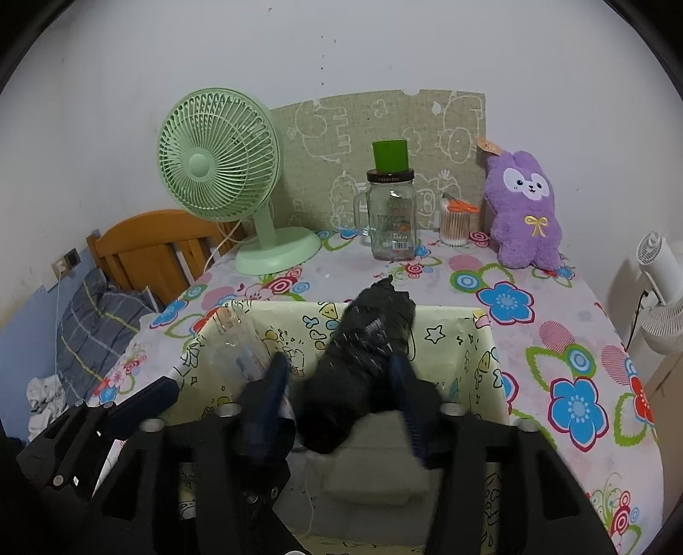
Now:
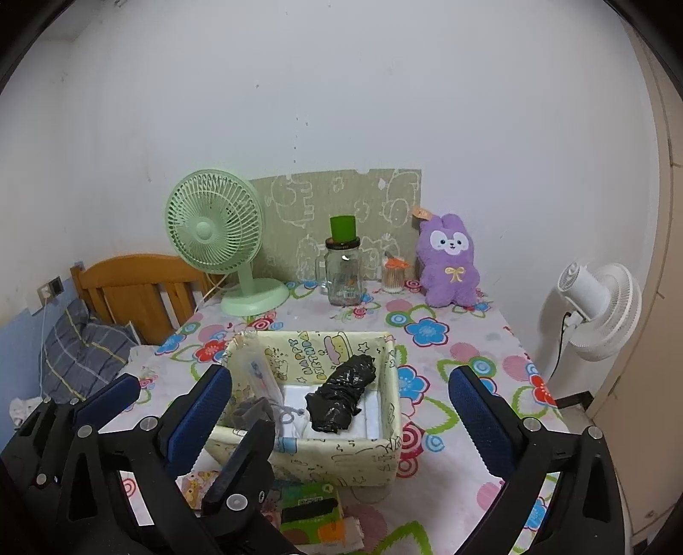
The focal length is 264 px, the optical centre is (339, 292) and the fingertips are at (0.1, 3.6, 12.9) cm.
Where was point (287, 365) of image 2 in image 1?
[302, 356]
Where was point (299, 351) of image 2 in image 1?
[322, 336]
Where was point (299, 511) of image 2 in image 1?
out of view
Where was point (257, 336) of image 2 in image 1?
[252, 311]
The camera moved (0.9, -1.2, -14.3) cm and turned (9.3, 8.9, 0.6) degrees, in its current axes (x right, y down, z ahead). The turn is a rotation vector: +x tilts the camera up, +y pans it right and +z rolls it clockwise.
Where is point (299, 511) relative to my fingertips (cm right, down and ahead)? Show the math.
In image 1: out of view, so can't triangulate
Estimated depth ≈ 17.0 cm
Right of the camera ≈ -3.5 cm
Down from the camera ≈ 19.2 cm
From the fingertips = (right, down, depth) − fingertips = (-3.5, 19.2, 17.0) − (0.1, 3.6, 12.9) = (-3.6, 15.6, 4.1) cm
If I closed now, would that point be between the fingertips? no
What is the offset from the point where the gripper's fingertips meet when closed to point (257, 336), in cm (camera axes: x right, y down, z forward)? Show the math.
In image 1: (252, 311)
Lens distortion: small
Without the rotation = (252, 311) rotated by (-9.3, -8.9, -0.6) degrees = (201, 359)
Shift in x = 201 − 257 = -56 px
Pixels from centre = 201 − 339 = -138 px
Depth = (focal length × move right − pixels from centre × move ahead) ÷ shift = (264 × 0.9 − (-138) × (-14.3)) ÷ (-56) = (237.6 − 1973.4) ÷ (-56) = -1735.8 ÷ (-56) = 31.0 cm
Right of the camera ≈ -10.1 cm
Down from the camera ≈ 5.4 cm
From the fingertips = (right, down, depth) − fingertips = (-10.1, 5.4, 31.0) − (0.1, 3.6, 12.9) = (-10.2, 1.8, 18.1) cm
If I closed now, would that point be between the fingertips? no
